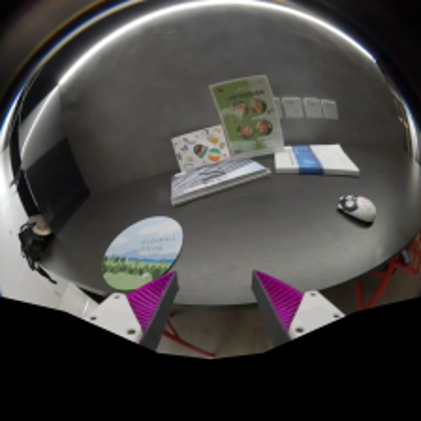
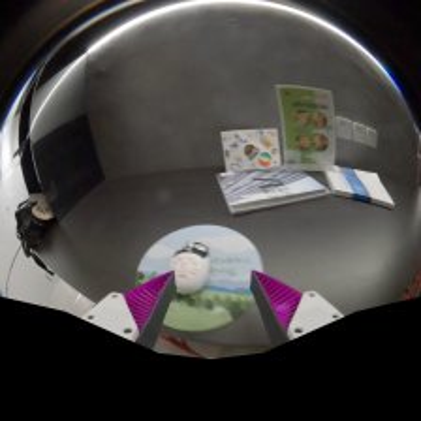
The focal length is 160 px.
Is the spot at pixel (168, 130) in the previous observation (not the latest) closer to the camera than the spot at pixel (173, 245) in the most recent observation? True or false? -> False.
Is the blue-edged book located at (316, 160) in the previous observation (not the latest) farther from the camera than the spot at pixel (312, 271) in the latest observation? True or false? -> True.
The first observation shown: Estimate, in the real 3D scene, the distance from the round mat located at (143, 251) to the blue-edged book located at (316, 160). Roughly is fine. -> Roughly 0.56 m.
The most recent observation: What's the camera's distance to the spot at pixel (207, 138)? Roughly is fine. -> Roughly 0.60 m.
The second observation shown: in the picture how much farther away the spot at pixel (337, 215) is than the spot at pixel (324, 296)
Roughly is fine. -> Roughly 0.14 m.
